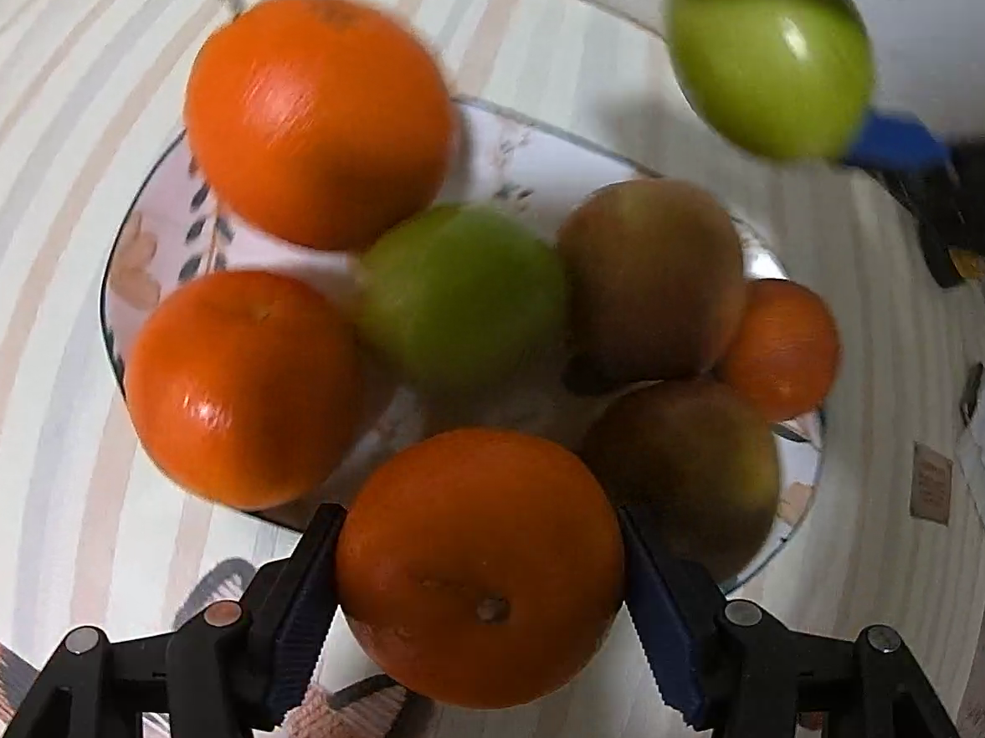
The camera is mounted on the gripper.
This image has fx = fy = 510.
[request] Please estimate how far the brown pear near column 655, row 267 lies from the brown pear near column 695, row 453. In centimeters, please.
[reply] 5.3
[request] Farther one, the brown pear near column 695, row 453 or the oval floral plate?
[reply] oval floral plate
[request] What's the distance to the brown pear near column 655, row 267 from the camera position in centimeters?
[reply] 13.7
